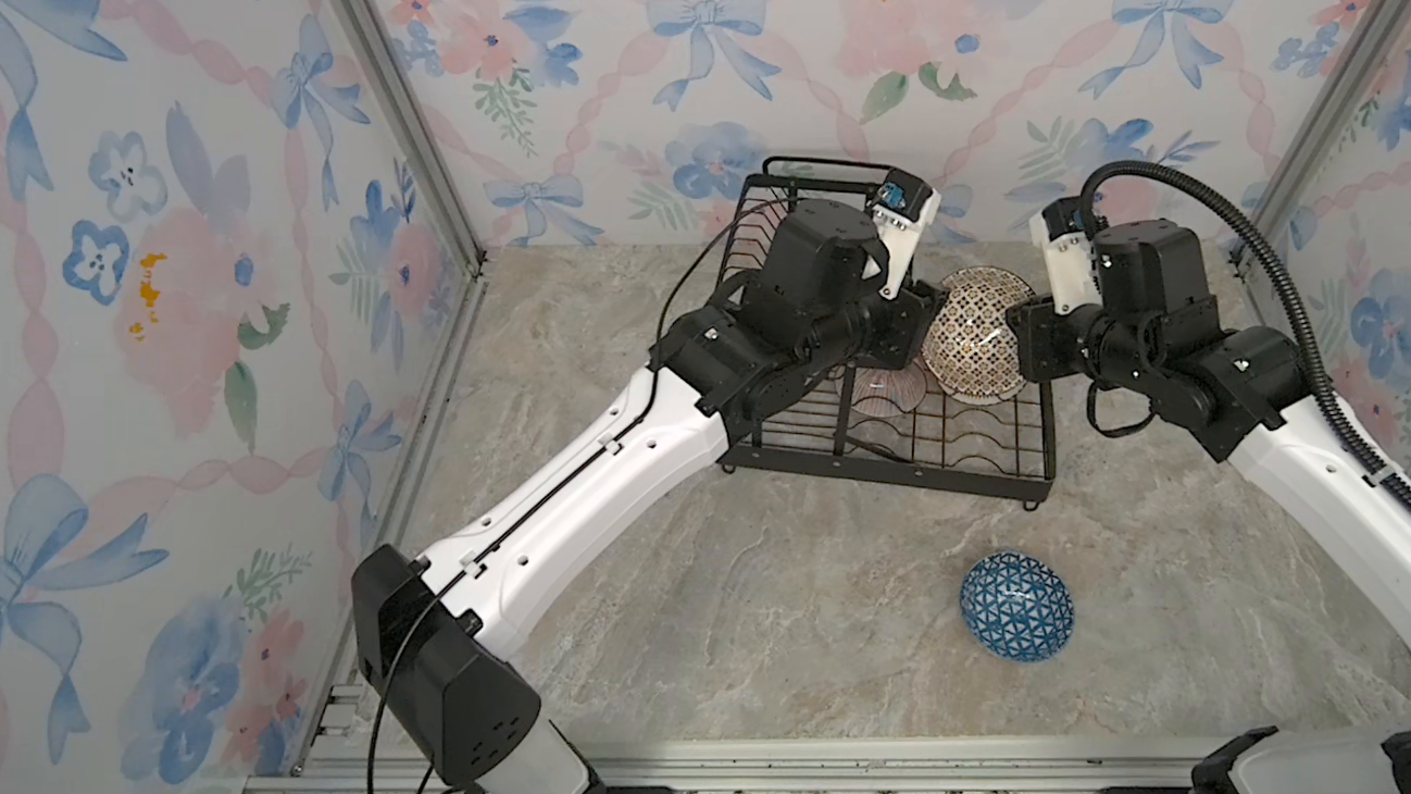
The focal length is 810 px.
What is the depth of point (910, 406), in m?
1.025
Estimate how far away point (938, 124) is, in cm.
109.5
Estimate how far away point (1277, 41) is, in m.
1.008
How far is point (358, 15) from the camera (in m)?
0.933
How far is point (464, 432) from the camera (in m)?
1.047
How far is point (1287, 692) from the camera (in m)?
0.837
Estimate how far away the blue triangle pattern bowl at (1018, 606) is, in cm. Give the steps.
Real span ≈ 10.9 cm
Edge pixels: (982, 643), (1055, 570)
Span in pixels = √((1055 - 982)² + (643 - 570)²) = 103 px
Distance from the camera = focal length × real span / span in pixels = 810 × 10.9 / 103 = 85.7 cm
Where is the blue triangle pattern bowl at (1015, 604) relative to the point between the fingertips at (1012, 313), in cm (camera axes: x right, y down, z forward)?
3.2, 31.3, 11.4
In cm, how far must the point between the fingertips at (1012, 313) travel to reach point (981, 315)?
2.9
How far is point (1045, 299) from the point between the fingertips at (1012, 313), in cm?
9.9
